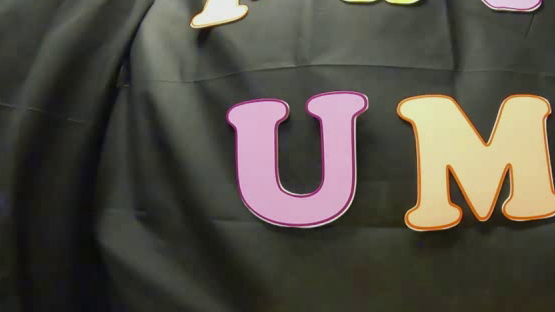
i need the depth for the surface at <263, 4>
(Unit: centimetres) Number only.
80.6
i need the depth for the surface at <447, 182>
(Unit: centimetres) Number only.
54.3
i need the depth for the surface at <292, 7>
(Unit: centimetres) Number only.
76.7
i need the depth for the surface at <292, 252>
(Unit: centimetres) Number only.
62.1
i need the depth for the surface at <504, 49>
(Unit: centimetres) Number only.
55.4
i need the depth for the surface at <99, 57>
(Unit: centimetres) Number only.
82.1
